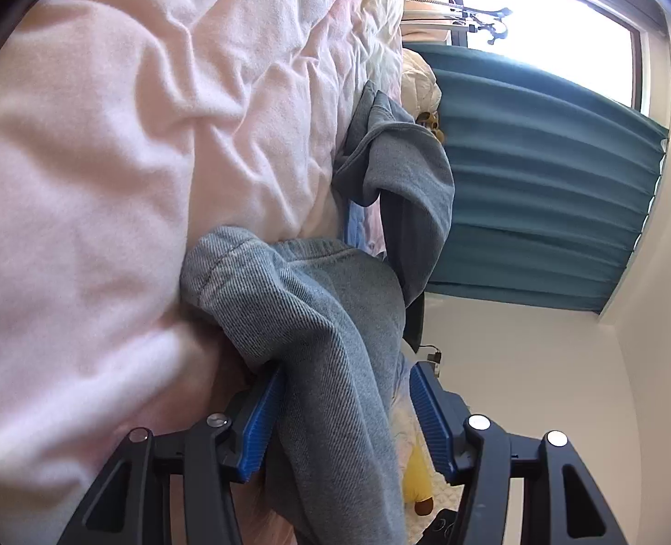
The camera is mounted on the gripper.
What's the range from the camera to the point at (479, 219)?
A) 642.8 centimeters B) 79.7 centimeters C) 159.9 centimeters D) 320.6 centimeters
C
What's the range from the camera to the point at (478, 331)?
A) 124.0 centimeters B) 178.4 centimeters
B
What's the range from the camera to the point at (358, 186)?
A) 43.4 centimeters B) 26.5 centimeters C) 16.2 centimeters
B
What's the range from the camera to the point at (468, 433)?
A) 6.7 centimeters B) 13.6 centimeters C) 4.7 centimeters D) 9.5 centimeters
A
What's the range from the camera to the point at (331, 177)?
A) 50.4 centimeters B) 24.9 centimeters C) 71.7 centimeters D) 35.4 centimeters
B
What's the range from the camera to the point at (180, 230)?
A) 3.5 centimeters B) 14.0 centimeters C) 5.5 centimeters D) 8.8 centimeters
D
